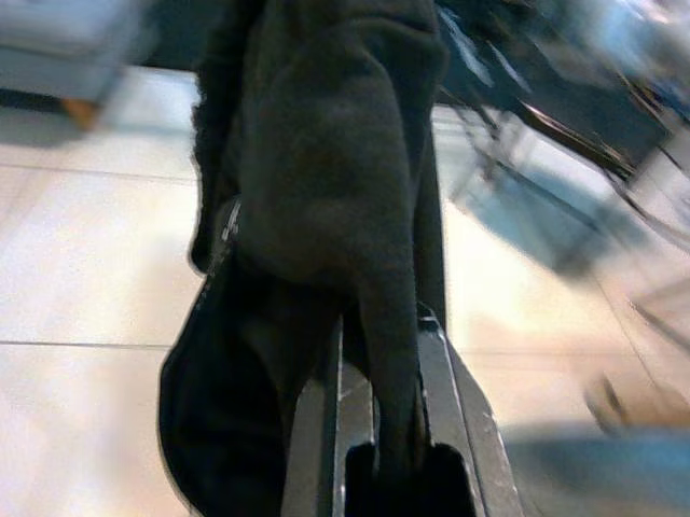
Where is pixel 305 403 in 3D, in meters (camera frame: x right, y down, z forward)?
(-0.007, 0.023, 0.069)

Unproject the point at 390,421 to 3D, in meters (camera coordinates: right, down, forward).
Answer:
(0.006, 0.026, 0.068)

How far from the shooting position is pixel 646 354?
1.061 meters

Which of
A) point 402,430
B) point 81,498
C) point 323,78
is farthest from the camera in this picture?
point 81,498

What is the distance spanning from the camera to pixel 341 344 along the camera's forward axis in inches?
2.90

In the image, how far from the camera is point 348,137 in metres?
0.085

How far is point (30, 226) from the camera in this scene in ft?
3.067

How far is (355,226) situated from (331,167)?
0.053 feet

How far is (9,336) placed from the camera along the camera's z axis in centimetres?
80.5

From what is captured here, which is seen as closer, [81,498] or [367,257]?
[367,257]

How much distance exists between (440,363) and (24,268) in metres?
1.050

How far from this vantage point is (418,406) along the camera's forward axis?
0.224 feet

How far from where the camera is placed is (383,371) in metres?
0.069

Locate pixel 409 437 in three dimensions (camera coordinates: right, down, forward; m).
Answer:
(0.009, 0.028, 0.068)

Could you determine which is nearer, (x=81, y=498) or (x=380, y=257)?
(x=380, y=257)

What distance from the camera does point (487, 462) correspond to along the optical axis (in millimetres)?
61

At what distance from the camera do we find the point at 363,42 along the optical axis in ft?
0.309

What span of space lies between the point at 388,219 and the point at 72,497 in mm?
852

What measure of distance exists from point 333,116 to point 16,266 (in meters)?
1.036

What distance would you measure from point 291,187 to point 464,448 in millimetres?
60

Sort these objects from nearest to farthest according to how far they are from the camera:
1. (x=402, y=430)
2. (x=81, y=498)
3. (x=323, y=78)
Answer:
1. (x=402, y=430)
2. (x=323, y=78)
3. (x=81, y=498)

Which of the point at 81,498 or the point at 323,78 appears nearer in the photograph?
the point at 323,78
